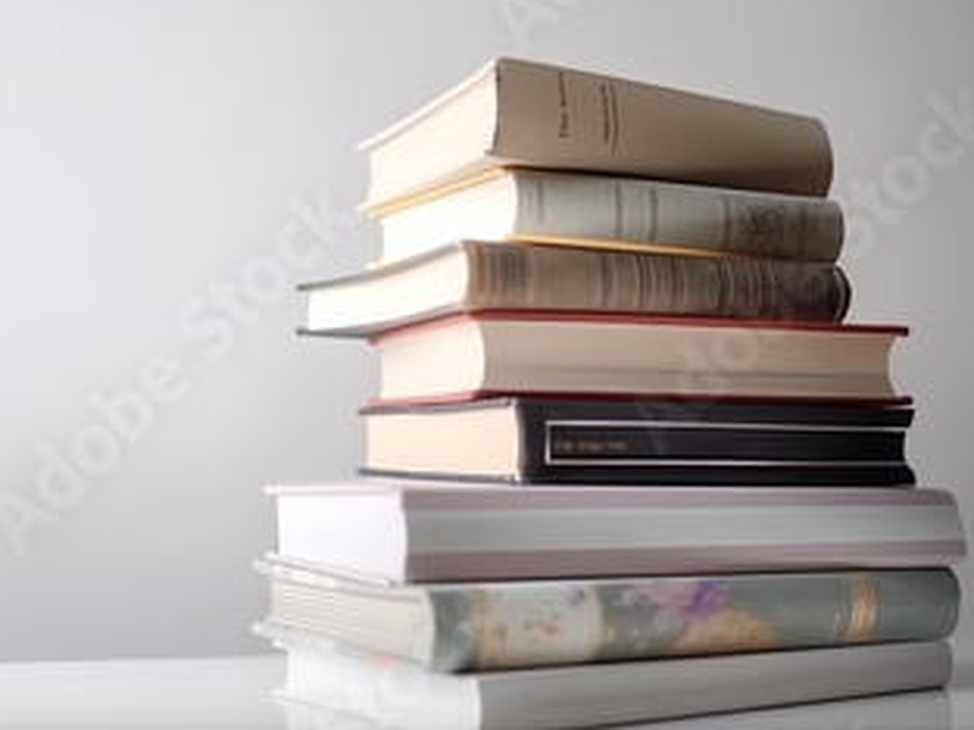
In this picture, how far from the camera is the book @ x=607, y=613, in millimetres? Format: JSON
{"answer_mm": 997}
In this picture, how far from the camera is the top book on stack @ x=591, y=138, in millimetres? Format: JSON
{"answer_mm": 1061}
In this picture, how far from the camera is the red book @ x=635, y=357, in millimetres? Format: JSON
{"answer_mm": 1064}
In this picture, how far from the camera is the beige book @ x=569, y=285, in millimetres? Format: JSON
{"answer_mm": 1052}
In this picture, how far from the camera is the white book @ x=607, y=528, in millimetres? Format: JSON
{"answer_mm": 1015}
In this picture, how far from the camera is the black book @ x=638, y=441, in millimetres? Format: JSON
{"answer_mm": 1049}
